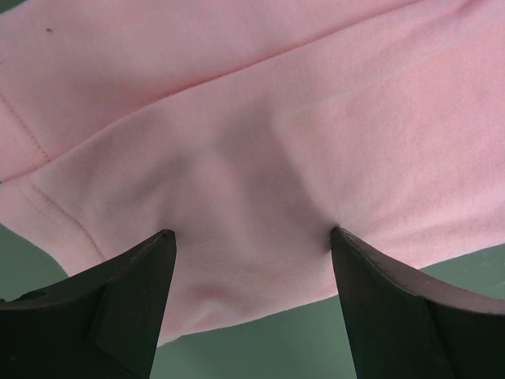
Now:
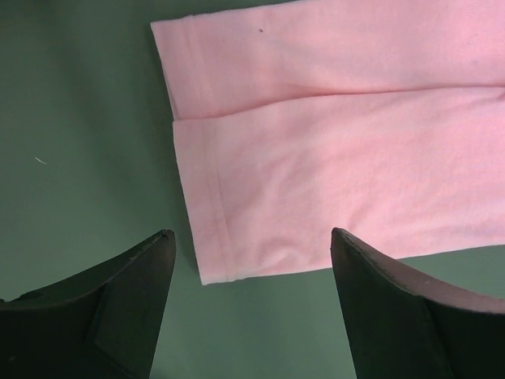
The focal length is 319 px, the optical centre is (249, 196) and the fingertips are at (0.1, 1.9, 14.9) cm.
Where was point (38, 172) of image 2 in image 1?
out of view
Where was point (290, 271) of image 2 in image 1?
[224, 325]
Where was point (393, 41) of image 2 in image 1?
out of view
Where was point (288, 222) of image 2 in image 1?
[201, 266]
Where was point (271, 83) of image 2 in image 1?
[98, 99]
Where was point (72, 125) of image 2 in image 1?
out of view
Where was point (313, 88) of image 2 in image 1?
[156, 88]
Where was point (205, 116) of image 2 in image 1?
[29, 170]
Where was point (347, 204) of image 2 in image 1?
[269, 229]
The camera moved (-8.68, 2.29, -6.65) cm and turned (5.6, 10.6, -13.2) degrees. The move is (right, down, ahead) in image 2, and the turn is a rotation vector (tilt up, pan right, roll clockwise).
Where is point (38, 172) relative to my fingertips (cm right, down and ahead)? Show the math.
Same point in image 1: out of view, so can't triangulate
Estimated depth: about 19.7 cm
Right of the camera: about -13.2 cm
Down from the camera: about -1.5 cm
From the fingertips = (right, down, depth) - fingertips = (-13.2, -1.5, 19.7) - (0.1, 1.9, 14.9) = (-13.3, -3.4, 4.8) cm
Between the fingers? no
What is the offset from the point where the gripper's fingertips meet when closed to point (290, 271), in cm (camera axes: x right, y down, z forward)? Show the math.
Same point in image 1: (224, 325)
Lens distortion: small
Without the rotation = (224, 325) rotated by (-5.6, -10.6, 13.2) degrees = (125, 352)
Parallax in x = 125 - 290 = -165 px
Pixels from centre = 125 - 249 = -124 px
Depth = (focal length * move right - pixels from centre * move ahead) / parallax = (319 * (-8.68) - (-124) * (-6.65)) / (-165) = (-2768.92 - 824.6) / (-165) = -3593.52 / (-165) = 21.8 cm
Right of the camera = (x - centre x) * depth / focal length = (290 - 249) * 21.8 / 319 = 2.8 cm
Down from the camera = (y - centre y) * depth / focal length = (271 - 196) * 21.8 / 319 = 5.1 cm
From the fingertips = (right, down, depth) - fingertips = (2.8, 5.1, 21.8) - (0.1, 1.9, 14.9) = (2.7, 3.2, 6.9) cm
Between the fingers? no
